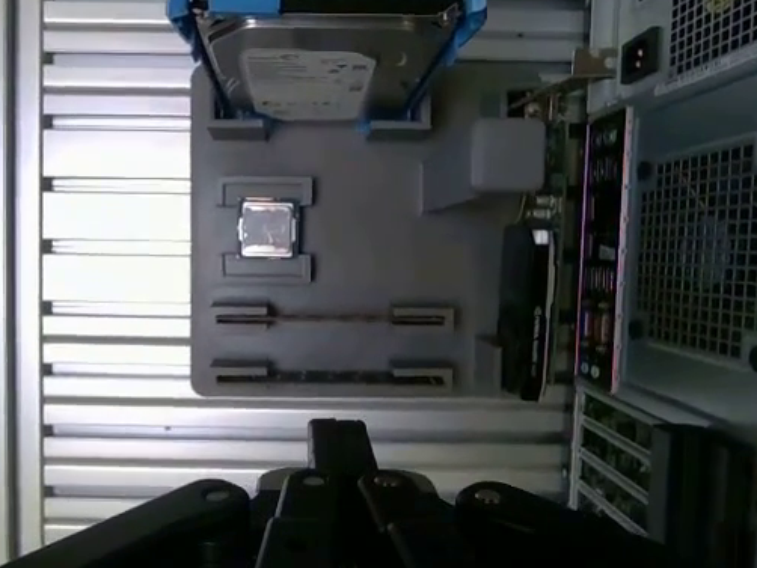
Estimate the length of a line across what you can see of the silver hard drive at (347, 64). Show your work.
True size ≈ 9.8 cm
Endpoints: (214, 71), (434, 61)
Size in pixels = √((434 - 214)² + (71 - 61)²) = 220 px
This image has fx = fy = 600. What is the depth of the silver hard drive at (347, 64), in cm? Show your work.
Distance = focal length · true size / size in pixels = 600 · 9.8 / 220 = 26.7 cm
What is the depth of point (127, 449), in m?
0.383
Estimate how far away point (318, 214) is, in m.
0.368
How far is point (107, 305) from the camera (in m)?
0.379
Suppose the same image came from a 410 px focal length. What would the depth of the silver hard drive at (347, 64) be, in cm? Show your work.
Distance = focal length · true size / size in pixels = 410 · 9.8 / 220 = 18.3 cm
